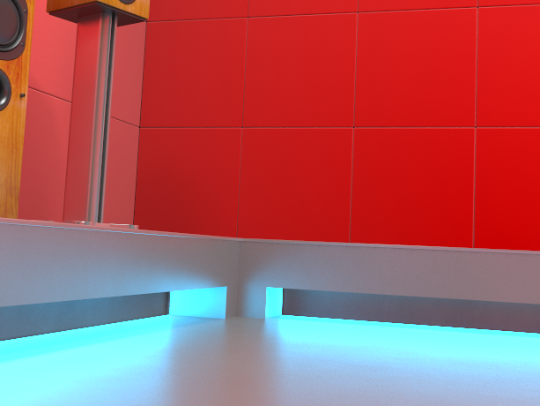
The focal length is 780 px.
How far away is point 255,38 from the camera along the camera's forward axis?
3.46 meters

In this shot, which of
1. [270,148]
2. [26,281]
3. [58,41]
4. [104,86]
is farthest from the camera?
[270,148]

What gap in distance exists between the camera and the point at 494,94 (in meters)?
3.14

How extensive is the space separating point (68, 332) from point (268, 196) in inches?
62.9

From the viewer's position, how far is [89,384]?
1226mm

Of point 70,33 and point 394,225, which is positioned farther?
point 394,225

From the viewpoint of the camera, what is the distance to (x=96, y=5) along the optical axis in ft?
7.22

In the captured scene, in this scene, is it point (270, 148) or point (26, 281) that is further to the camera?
point (270, 148)

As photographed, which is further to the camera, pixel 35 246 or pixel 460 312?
pixel 460 312

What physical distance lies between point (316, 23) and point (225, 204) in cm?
88

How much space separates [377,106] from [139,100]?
1.10 m

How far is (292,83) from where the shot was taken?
11.1 feet

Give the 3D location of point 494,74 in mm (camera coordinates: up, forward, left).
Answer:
(519, 3144, -910)

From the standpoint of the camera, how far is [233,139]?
3.45 m

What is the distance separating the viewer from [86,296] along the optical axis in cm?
164

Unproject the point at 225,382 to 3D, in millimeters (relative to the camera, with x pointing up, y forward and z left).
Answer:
(-294, 1300, 72)

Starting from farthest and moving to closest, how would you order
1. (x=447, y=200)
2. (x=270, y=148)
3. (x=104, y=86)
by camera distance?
1. (x=270, y=148)
2. (x=447, y=200)
3. (x=104, y=86)

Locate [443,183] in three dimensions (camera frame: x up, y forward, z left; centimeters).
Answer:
(8, 317, -70)

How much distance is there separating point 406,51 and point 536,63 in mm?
519

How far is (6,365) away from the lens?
1.36 m

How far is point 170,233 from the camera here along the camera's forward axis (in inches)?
80.0

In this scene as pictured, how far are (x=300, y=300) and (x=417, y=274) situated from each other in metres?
0.47

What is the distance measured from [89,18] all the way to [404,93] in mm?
1454
